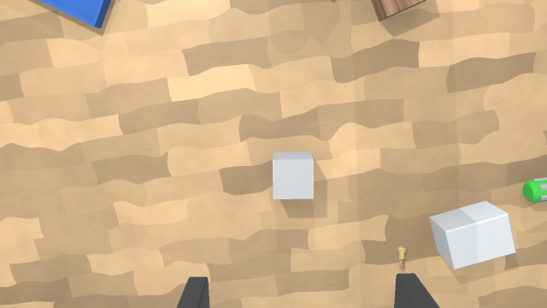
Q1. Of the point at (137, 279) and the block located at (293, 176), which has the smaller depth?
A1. the block located at (293, 176)

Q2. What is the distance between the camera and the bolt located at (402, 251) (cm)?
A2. approximately 33.5 cm

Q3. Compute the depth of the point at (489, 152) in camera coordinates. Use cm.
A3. approximately 32.3 cm

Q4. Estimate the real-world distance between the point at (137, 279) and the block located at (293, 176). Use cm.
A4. approximately 19.5 cm

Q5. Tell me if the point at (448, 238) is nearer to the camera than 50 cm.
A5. yes

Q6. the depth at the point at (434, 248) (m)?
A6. approximately 0.342 m

